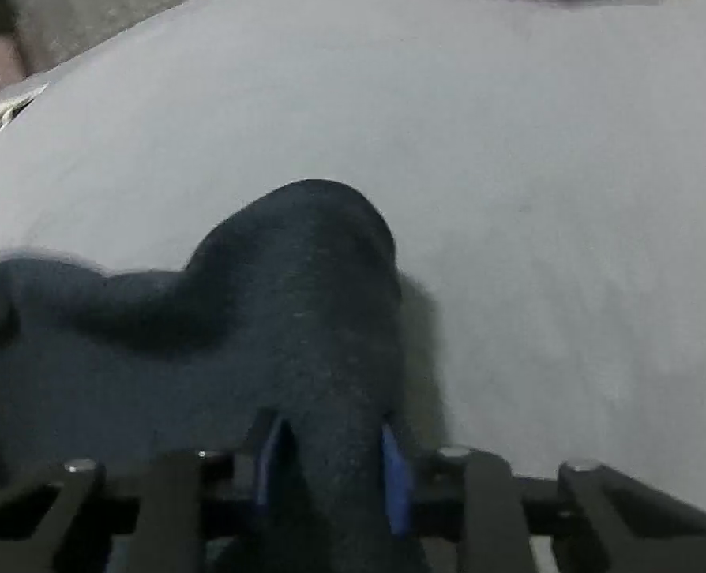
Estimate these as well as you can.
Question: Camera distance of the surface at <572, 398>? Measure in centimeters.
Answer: approximately 18.0 cm

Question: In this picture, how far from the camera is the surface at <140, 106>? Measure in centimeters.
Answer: approximately 66.3 cm

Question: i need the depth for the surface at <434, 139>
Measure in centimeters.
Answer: approximately 33.6 cm

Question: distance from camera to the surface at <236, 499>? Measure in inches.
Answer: approximately 3.5 in

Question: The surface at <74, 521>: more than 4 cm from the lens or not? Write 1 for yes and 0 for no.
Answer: 1

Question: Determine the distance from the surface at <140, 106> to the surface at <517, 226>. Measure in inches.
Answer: approximately 22.1 in

